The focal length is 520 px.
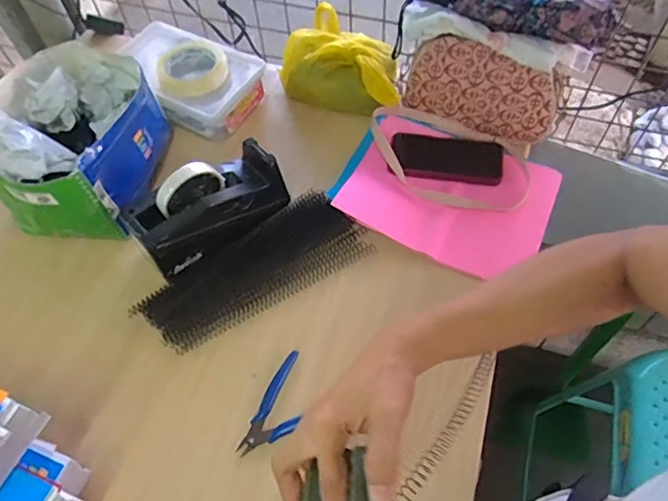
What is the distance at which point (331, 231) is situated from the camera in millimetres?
731

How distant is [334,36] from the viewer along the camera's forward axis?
82.6cm

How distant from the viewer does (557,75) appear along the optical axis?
2.412ft

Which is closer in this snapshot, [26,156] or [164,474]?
[164,474]

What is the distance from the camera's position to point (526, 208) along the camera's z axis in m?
0.749

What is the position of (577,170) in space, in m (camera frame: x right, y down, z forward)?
(0.443, -0.146, 0.928)

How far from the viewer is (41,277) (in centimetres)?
70.4

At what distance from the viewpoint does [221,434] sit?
58.4 centimetres

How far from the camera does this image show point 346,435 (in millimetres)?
352

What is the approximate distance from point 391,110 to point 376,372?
0.561 m

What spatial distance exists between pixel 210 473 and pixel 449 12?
0.648 m

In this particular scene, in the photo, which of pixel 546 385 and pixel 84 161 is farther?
pixel 546 385

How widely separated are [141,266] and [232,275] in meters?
0.120

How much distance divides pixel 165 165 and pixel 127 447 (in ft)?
1.439

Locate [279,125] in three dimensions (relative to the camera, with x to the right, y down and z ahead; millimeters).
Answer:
(-90, -207, 859)

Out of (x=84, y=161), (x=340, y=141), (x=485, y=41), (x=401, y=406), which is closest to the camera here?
(x=401, y=406)

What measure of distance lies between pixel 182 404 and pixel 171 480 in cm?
7.9

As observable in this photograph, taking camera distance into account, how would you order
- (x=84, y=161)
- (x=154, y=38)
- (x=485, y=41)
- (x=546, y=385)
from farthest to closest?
(x=546, y=385) > (x=154, y=38) > (x=485, y=41) > (x=84, y=161)

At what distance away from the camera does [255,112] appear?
86.9 cm

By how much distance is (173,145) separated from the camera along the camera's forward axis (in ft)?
2.795

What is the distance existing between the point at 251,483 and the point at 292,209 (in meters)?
0.353

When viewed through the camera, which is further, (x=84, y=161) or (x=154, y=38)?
(x=154, y=38)

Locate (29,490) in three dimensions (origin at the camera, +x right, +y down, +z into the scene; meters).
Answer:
(-0.260, 0.205, 0.463)
